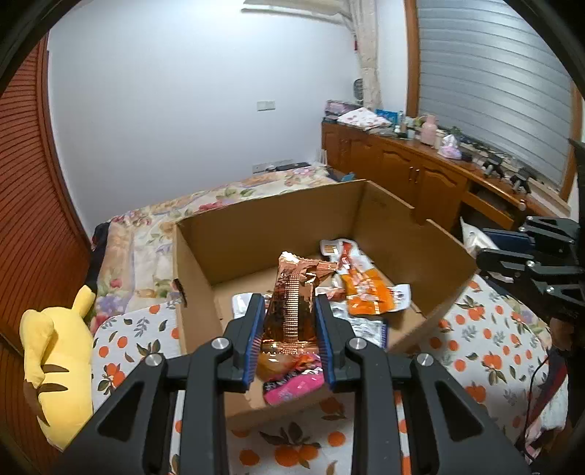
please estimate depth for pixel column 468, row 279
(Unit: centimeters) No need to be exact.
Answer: 17 centimeters.
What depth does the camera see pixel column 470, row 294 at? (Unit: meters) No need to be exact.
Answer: 0.30 meters.
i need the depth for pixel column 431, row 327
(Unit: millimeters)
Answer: 221 millimeters.
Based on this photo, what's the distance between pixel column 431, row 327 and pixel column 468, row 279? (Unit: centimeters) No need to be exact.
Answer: 8 centimeters.
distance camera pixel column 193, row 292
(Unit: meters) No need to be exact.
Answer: 0.22 meters.
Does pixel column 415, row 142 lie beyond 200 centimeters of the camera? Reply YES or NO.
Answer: NO.
